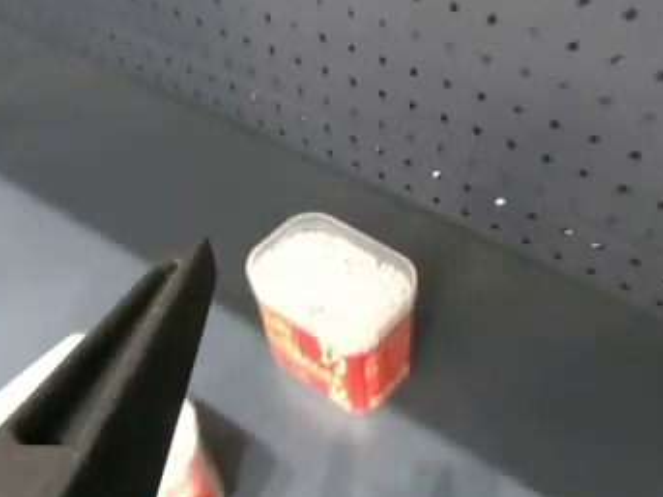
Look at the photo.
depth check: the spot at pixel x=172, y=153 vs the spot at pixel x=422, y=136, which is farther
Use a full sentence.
Between the spot at pixel x=172, y=153 and the spot at pixel x=422, y=136, the greater distance from the camera belongs to the spot at pixel x=172, y=153.
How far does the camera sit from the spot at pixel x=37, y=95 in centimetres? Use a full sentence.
The depth at the spot at pixel x=37, y=95 is 63.2 cm.
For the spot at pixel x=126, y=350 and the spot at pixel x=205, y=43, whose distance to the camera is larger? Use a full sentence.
Between the spot at pixel x=126, y=350 and the spot at pixel x=205, y=43, the object deeper in the scene is the spot at pixel x=205, y=43.
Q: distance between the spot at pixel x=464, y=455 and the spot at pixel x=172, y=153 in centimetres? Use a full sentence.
In the real scene, the spot at pixel x=464, y=455 and the spot at pixel x=172, y=153 are separated by 35.1 cm, point to point.
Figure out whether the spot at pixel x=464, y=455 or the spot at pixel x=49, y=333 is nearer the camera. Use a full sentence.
Of the spot at pixel x=49, y=333 and the spot at pixel x=464, y=455, the shallower in depth is the spot at pixel x=464, y=455.
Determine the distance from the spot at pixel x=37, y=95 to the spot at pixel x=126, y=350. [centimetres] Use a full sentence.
The spot at pixel x=126, y=350 lies at a distance from the spot at pixel x=37, y=95 of about 60.5 cm.
